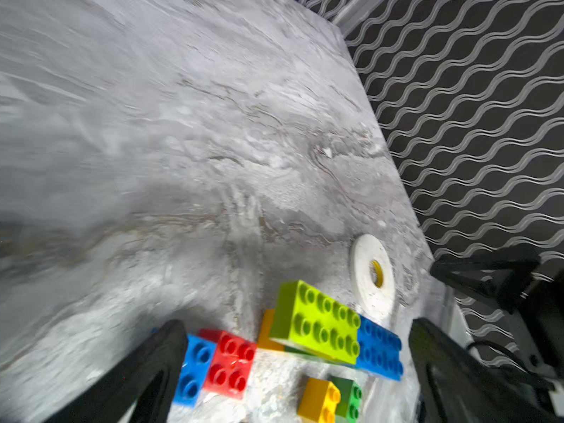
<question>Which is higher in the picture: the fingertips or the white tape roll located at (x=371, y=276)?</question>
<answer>The white tape roll located at (x=371, y=276)</answer>
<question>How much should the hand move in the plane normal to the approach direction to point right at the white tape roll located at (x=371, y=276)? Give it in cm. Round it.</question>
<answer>Right 12 cm and down 19 cm</answer>
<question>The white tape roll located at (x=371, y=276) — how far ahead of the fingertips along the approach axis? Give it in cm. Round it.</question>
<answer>23 cm</answer>
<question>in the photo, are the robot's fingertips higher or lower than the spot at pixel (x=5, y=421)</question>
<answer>Higher</answer>
